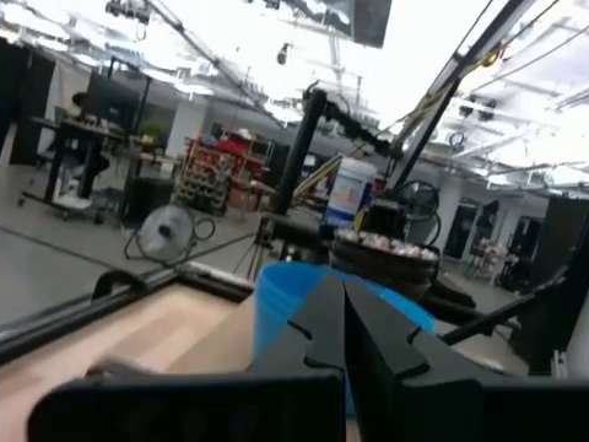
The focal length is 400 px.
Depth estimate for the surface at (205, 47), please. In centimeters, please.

Around 504.5 centimeters.

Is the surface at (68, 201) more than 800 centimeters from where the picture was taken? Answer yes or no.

No

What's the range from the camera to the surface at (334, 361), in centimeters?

Somewhere near 6.2 centimeters.

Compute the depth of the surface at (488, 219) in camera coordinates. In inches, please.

Close to 177.3 inches.

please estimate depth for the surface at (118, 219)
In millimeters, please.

It's 3981 millimeters away.

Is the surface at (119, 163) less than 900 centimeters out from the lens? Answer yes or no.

Yes

